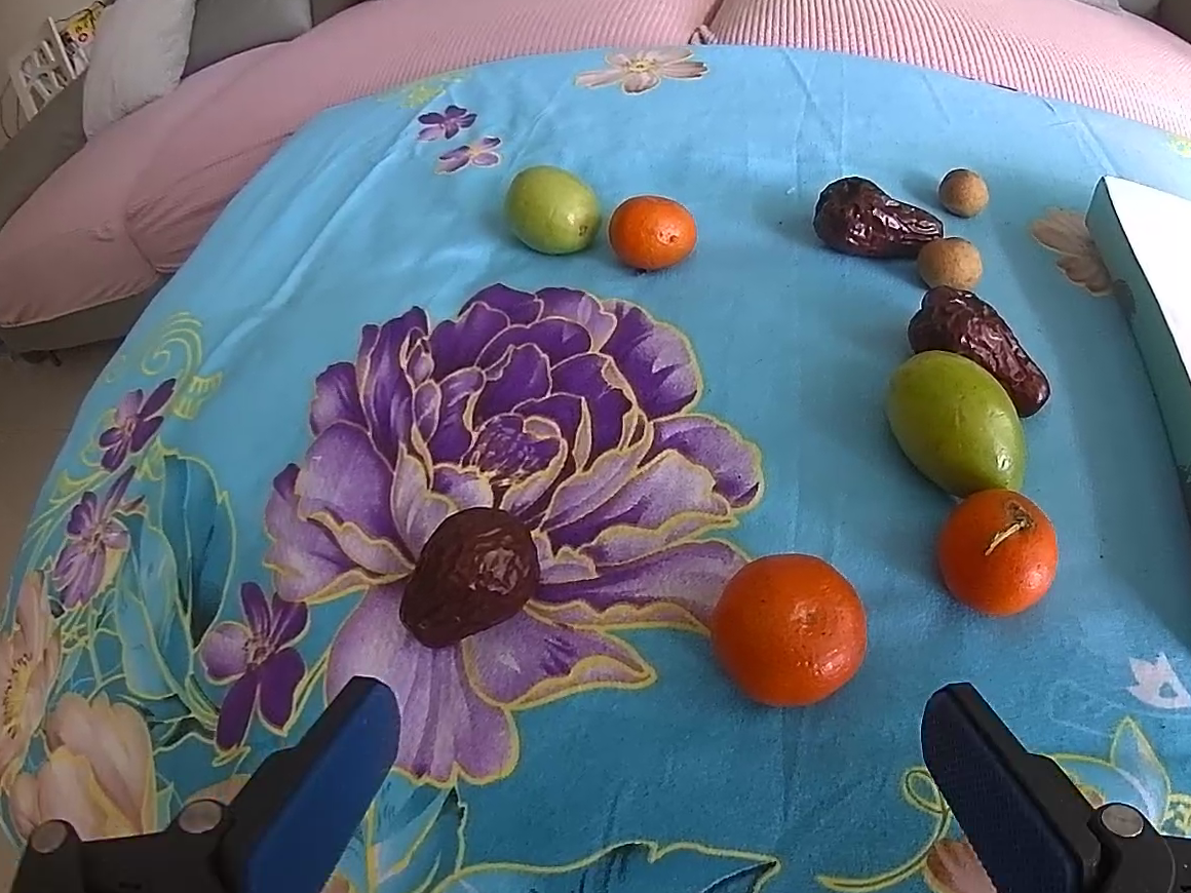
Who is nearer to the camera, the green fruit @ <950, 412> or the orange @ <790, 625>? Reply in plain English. Looking at the green fruit @ <950, 412> and the orange @ <790, 625>, what sits nearer the lens is the orange.
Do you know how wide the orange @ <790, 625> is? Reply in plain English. A gripper closing on the orange @ <790, 625> needs an opening of about 37 mm.
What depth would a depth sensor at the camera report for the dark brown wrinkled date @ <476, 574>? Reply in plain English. Looking through the camera, the dark brown wrinkled date @ <476, 574> is about 159 mm away.
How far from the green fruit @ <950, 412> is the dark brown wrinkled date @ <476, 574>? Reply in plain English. Straight-line distance, the dark brown wrinkled date @ <476, 574> to the green fruit @ <950, 412>: 138 mm.
